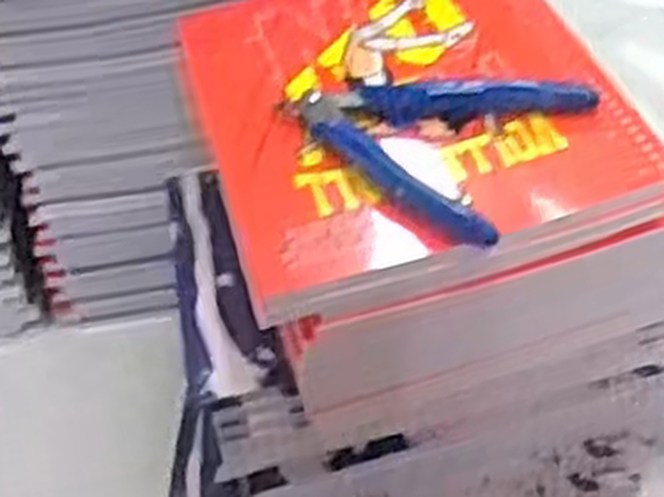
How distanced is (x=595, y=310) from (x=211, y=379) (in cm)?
15.0

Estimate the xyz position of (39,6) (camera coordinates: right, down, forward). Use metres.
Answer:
(-0.130, -0.109, 0.553)

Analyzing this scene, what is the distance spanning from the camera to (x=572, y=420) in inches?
21.05

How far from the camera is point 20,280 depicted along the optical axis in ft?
2.099

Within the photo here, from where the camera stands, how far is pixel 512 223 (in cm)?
41.6

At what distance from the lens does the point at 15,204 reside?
619 mm

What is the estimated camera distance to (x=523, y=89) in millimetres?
460

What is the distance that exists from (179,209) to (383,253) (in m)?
0.165

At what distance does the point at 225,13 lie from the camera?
0.544m

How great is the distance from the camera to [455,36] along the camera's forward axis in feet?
1.647

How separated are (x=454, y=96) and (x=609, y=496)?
0.190 m

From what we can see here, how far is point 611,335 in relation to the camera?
0.468 metres

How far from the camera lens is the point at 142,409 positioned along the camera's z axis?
0.600 m

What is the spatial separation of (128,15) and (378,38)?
0.125 m

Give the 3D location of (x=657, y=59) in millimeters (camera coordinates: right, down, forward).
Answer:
(214, -124, 778)

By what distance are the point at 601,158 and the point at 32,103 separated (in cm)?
28.1

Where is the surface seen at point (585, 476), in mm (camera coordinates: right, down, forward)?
(112, 101, 525)
